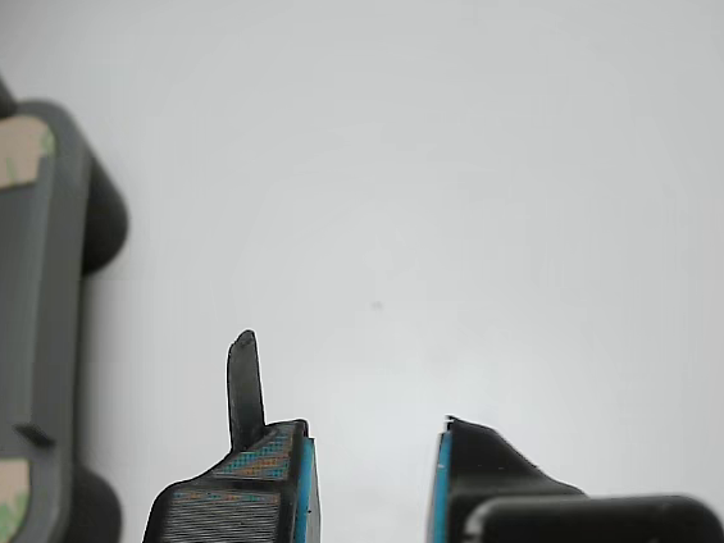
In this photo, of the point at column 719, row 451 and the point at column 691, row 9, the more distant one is the point at column 691, row 9.
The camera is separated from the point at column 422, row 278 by 30.3 centimeters.
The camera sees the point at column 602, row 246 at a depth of 29.9 centimeters.
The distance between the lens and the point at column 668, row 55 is 32.9 centimeters.
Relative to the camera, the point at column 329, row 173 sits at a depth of 32.4 centimeters.
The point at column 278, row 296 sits 30.7 centimeters from the camera.
